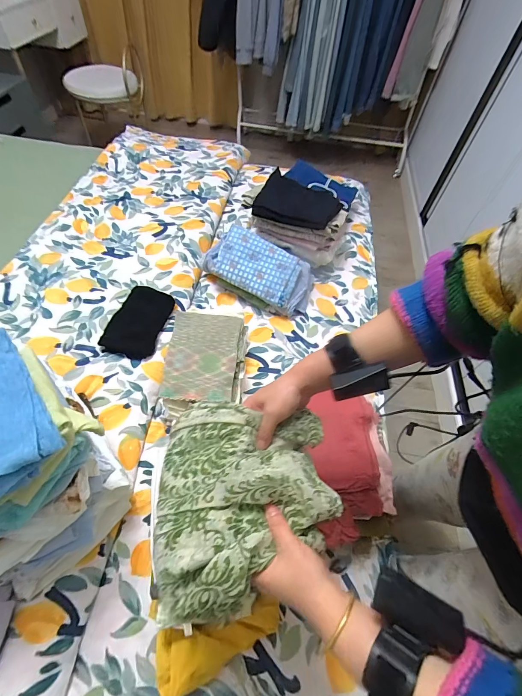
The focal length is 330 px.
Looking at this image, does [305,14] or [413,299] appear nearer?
[413,299]

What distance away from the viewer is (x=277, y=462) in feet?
1.301

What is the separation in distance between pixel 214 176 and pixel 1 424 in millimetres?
1051

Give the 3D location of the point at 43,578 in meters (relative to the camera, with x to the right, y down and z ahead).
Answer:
(-0.334, 0.354, 0.506)

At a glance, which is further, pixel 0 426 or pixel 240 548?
pixel 0 426

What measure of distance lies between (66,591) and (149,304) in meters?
0.572

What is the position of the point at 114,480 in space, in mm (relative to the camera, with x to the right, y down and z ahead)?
(-243, 220, 545)

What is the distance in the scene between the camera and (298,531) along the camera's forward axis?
1.201 ft

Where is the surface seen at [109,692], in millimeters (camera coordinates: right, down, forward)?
(-220, 502, 480)

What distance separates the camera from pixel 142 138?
1289 millimetres

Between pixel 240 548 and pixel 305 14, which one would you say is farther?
pixel 305 14

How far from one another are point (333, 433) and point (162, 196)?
3.105ft

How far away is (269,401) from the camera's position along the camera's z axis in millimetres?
434

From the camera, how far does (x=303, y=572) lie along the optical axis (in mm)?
326

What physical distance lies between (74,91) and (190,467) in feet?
6.924

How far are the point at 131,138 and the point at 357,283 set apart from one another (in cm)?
104.1

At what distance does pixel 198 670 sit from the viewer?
1.513ft

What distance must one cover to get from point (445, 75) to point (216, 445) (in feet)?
8.930

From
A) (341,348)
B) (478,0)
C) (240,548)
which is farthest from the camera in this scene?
(478,0)

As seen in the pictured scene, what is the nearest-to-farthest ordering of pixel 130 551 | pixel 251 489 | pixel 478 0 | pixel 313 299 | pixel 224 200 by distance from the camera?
1. pixel 251 489
2. pixel 130 551
3. pixel 313 299
4. pixel 224 200
5. pixel 478 0

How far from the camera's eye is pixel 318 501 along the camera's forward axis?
1.205 ft

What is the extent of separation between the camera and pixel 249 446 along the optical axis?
409 mm

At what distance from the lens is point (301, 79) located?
2.081 m
